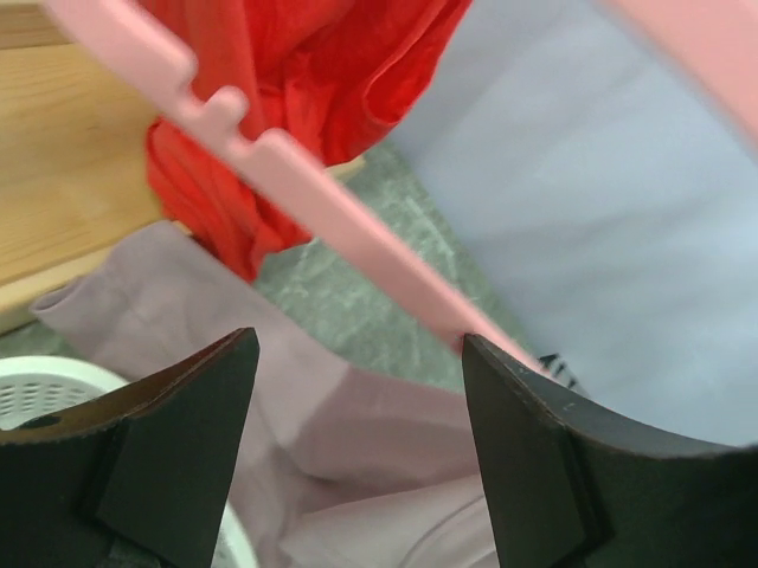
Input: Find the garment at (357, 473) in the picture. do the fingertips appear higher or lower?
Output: In the picture, the fingertips appear higher than the garment at (357, 473).
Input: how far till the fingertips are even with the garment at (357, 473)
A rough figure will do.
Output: 5 centimeters or so.
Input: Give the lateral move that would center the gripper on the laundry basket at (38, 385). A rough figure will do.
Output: Around 20 centimeters to the left.
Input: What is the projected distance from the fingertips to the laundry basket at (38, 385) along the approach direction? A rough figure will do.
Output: About 4 centimeters, forward only.
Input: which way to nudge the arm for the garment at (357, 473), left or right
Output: My answer: left.
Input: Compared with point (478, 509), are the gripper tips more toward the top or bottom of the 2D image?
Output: The gripper tips are closer to the top edge than point (478, 509).
